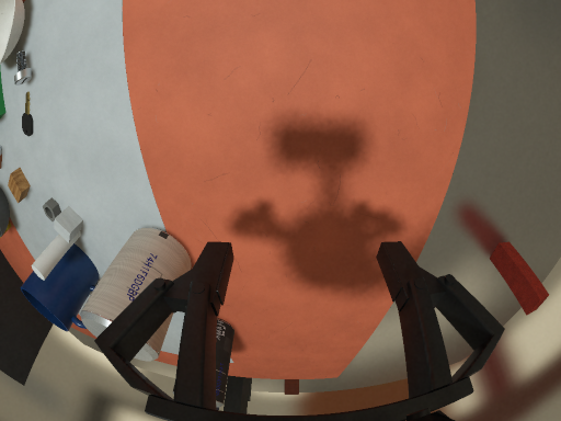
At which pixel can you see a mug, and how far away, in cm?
(63, 288), 17.8 cm

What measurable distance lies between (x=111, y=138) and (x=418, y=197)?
0.890ft

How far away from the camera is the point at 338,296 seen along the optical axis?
0.813ft

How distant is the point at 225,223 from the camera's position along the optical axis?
0.192 metres

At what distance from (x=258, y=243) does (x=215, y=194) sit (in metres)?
0.060

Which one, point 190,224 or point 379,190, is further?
point 190,224

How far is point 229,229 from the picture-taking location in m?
0.196

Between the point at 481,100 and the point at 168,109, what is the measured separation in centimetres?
126.2

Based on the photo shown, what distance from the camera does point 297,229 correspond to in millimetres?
194

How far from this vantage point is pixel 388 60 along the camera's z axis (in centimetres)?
11.7

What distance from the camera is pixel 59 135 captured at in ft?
0.462

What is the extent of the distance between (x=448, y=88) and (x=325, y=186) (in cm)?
12.9

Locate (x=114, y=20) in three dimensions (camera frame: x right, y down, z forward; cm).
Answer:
(-12.6, -14.5, 9.4)

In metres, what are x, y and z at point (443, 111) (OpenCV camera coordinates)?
(0.125, -0.076, 0.131)

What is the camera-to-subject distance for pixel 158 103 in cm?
13.6

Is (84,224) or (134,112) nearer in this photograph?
(134,112)

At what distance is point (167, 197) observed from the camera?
18.0 centimetres

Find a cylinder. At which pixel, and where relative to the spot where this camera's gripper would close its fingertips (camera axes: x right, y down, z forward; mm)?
(52, 255), offset (-270, 35, 66)

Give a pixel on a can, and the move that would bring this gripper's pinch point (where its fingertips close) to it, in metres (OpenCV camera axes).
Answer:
(132, 277), offset (-0.126, 0.035, 0.052)

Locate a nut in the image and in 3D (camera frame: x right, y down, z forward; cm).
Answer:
(54, 208), at (-27.9, -0.2, 17.9)

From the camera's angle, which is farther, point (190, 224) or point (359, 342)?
point (359, 342)

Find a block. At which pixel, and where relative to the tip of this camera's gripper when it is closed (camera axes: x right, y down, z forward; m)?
[68,224], offset (-0.254, -0.001, 0.086)
